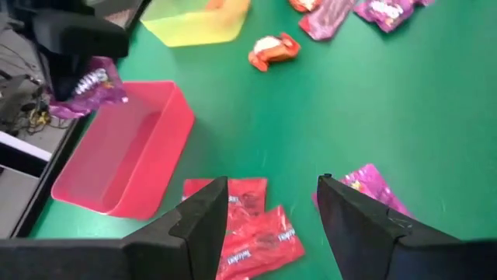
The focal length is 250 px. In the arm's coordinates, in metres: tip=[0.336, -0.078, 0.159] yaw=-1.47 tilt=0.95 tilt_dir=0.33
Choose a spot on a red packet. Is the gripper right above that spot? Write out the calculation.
Red packet: at (262, 246)
Spot straight below the gripper: (313, 249)
Offset right in the image ≈ -0.050 m
Offset up in the image ≈ 0.006 m
Image right, in the arm's axes = (cos(yaw), sin(yaw)) = (cos(-1.47), sin(-1.47)) = (0.101, -0.995)
Image up, in the arm's axes = (-sin(yaw), cos(yaw)) = (0.995, 0.101)
Move = offset right * image right + offset up * image up = -0.050 * (0.101, -0.995) + 0.006 * (0.995, 0.101) = (0.001, 0.050) m
Target = tip + move = (0.336, -0.078) + (0.001, 0.050) = (0.337, -0.028) m
Distance to move = sqrt(0.001^2 + 0.050^2) = 0.050 m
Lined up (within 0.02 m)? 0.050 >= 0.02, so no
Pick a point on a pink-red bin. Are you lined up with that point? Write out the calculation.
Pink-red bin: at (112, 180)
Spot straight below the gripper: (313, 249)
Offset right in the image ≈ -0.283 m
Offset up in the image ≈ 0.112 m
Image right, in the arm's axes = (cos(yaw), sin(yaw)) = (cos(-1.47), sin(-1.47)) = (0.101, -0.995)
Image up, in the arm's axes = (-sin(yaw), cos(yaw)) = (0.995, 0.101)
Move = offset right * image right + offset up * image up = -0.283 * (0.101, -0.995) + 0.112 * (0.995, 0.101) = (0.083, 0.293) m
Target = tip + move = (0.336, -0.078) + (0.083, 0.293) = (0.419, 0.215) m
Distance to move = sqrt(0.083^2 + 0.293^2) = 0.305 m
Lined up (within 0.02 m)? 0.305 >= 0.02, so no
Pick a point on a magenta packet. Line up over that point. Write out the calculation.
Magenta packet: at (99, 90)
Spot straight below the gripper: (313, 249)
Offset right in the image ≈ -0.199 m
Offset up in the image ≈ 0.153 m
Image right, in the arm's axes = (cos(yaw), sin(yaw)) = (cos(-1.47), sin(-1.47)) = (0.101, -0.995)
Image up, in the arm's axes = (-sin(yaw), cos(yaw)) = (0.995, 0.101)
Move = offset right * image right + offset up * image up = -0.199 * (0.101, -0.995) + 0.153 * (0.995, 0.101) = (0.132, 0.213) m
Target = tip + move = (0.336, -0.078) + (0.132, 0.213) = (0.468, 0.135) m
Distance to move = sqrt(0.132^2 + 0.213^2) = 0.251 m
Already lined up (within 0.02 m)? 0.251 >= 0.02, so no
